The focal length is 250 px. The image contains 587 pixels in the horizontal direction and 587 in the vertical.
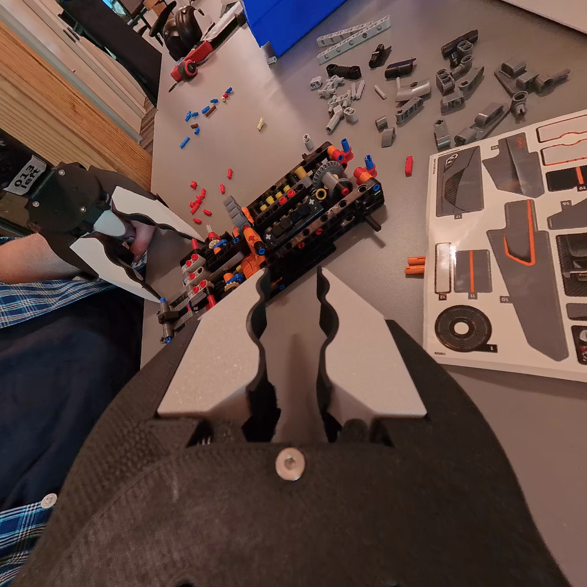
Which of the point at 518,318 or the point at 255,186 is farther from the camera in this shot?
the point at 255,186

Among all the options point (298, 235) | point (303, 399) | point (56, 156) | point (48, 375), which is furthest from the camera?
point (56, 156)

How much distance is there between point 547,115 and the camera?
0.15m

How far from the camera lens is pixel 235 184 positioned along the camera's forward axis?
0.995 feet

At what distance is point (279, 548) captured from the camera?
3.9 centimetres

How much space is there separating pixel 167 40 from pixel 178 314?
94.7cm

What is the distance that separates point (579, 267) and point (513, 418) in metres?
0.07

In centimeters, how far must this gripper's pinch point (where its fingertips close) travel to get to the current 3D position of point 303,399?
8.2

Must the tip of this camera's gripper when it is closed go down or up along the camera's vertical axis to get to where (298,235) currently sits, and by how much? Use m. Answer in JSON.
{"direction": "up", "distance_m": 0.027}

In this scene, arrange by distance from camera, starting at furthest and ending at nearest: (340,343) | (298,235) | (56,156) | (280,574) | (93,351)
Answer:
(56,156) → (93,351) → (298,235) → (340,343) → (280,574)

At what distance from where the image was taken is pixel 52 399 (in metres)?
0.23

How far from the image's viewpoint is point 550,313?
0.359 ft

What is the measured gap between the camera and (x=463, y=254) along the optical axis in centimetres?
13.7

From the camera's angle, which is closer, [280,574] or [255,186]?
[280,574]

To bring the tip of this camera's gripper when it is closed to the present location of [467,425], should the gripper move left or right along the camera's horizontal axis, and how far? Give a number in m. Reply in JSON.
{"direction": "right", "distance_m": 0.042}

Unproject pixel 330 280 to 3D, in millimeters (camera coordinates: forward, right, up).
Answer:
(118, 18, 6)

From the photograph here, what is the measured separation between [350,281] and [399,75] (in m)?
0.22

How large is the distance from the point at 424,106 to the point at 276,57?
13.00 inches

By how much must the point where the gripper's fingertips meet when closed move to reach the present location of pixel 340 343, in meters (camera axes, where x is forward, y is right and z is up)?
(-0.069, 0.015, -0.032)

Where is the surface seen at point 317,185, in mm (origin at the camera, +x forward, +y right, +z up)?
(194, 19, 85)

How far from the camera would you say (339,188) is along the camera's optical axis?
18.1cm

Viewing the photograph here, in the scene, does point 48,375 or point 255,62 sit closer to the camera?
point 48,375

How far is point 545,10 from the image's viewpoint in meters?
0.18

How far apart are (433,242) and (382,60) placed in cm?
23.7

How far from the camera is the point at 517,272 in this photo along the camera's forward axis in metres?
0.12

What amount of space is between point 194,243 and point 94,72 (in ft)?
18.77

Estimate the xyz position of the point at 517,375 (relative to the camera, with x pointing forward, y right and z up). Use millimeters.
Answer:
(112, 101, -37)
